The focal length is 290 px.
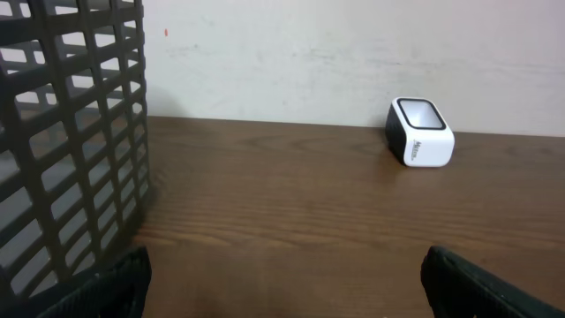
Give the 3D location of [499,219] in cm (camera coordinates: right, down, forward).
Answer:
(29.6, 8.3, 39.2)

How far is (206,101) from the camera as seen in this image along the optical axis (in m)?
0.593

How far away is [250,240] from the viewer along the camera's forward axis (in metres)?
0.327

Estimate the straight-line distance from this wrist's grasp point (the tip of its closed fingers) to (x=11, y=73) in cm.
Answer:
15.5

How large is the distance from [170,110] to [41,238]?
467 millimetres

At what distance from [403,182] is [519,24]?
0.401m

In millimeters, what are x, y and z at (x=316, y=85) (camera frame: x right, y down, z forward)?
(64, -152, 586)

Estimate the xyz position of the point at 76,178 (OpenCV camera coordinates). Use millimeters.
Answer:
(-140, 13, 190)

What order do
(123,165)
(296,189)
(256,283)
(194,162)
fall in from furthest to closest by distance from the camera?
(194,162), (296,189), (256,283), (123,165)

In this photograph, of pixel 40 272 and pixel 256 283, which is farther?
pixel 256 283

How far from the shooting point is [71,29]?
16.7 centimetres

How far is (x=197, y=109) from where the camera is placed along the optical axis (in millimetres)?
602

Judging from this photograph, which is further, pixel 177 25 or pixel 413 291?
pixel 177 25

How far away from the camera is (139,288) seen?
92 mm

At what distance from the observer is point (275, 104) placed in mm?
603

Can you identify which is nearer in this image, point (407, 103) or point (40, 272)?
point (40, 272)

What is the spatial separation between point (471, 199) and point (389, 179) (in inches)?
4.80

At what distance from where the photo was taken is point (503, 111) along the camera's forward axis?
24.93 inches

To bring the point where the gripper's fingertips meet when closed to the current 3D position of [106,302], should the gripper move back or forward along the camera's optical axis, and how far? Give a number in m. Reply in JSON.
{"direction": "back", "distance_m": 0.018}

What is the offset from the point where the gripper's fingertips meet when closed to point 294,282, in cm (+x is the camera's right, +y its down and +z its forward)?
(1.0, 8.8, 18.9)

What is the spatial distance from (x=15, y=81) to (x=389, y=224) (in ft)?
1.220

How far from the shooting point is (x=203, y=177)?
1.402 ft

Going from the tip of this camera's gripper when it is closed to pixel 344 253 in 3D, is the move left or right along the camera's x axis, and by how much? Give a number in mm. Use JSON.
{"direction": "right", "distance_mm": 68}

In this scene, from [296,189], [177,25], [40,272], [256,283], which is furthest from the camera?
[177,25]

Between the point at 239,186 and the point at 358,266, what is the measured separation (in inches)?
7.69

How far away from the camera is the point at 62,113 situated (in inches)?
6.60

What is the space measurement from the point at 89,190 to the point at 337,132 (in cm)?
47.6
